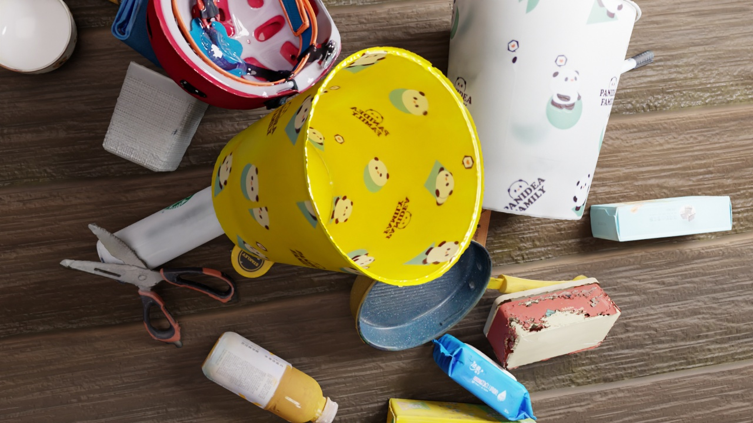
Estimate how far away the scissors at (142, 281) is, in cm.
69.7
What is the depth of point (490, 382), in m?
0.727
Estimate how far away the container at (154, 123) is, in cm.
69.7
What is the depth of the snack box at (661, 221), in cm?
78.2
